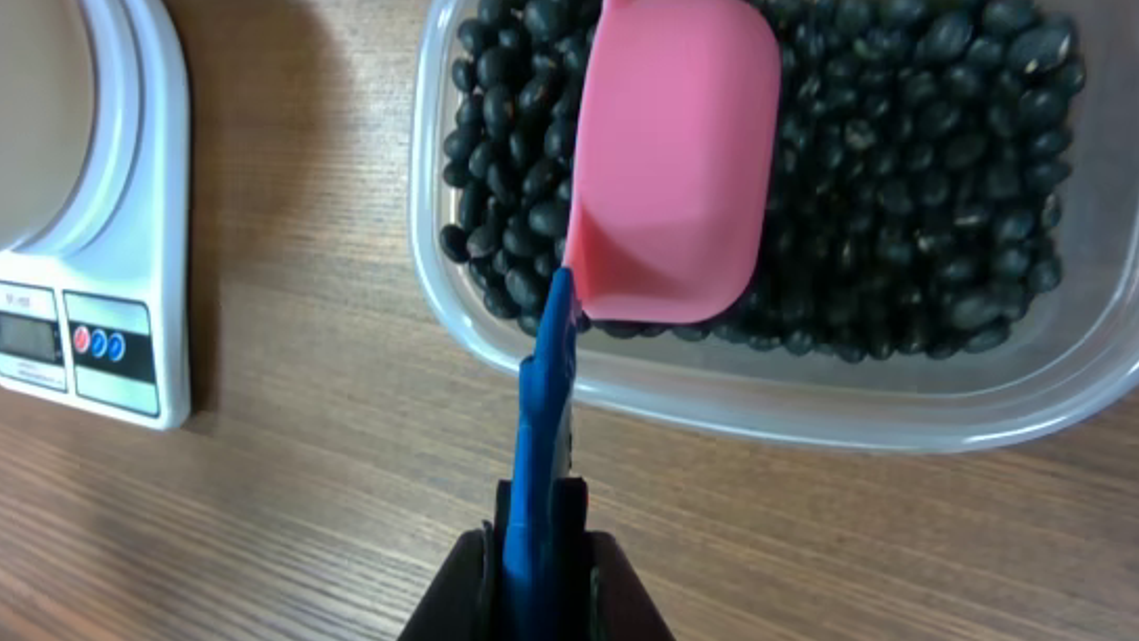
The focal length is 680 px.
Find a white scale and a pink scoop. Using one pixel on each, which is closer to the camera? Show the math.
White scale: at (80, 290), depth ≈ 32.4 cm
Pink scoop: at (677, 130), depth ≈ 12.9 cm
Compare the depths: 12.9 < 32.4
Closer to the camera: pink scoop
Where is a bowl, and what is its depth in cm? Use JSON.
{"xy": [1104, 327], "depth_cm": 12.0}
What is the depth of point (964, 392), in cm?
13.4
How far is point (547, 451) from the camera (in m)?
0.086
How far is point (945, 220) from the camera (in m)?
0.162
